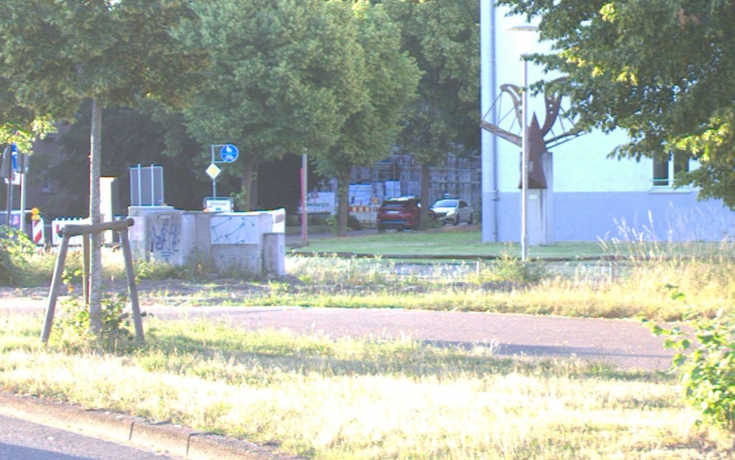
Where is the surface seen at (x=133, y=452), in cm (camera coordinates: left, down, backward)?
(136, 128, -1316)

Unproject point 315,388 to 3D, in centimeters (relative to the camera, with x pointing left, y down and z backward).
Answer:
(36, 110, -1585)

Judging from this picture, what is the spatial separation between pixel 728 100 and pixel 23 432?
12982 millimetres

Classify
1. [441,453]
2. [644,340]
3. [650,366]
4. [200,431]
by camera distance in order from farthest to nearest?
1. [644,340]
2. [650,366]
3. [200,431]
4. [441,453]

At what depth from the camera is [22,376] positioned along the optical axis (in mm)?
17336

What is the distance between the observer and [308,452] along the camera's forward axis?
40.1ft

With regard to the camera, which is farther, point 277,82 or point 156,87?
point 277,82

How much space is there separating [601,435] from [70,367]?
6.23 m

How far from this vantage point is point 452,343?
2028 centimetres

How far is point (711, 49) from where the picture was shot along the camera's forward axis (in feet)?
81.6

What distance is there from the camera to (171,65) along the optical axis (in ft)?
68.8

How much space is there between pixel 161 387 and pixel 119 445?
2.51m

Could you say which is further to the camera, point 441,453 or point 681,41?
point 681,41

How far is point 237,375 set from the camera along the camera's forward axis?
17.8 meters

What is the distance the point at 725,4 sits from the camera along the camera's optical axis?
80.7 ft

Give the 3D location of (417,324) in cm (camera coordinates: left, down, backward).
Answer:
(-53, 98, -2375)

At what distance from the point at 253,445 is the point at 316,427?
44 centimetres

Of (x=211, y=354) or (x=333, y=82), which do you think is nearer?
(x=211, y=354)

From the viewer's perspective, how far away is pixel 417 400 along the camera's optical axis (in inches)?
580

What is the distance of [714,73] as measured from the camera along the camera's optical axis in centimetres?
2648

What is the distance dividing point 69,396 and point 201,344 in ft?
12.3

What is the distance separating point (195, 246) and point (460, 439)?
28484 millimetres

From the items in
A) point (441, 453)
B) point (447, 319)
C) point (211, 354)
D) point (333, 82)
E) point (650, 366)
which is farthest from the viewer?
point (333, 82)
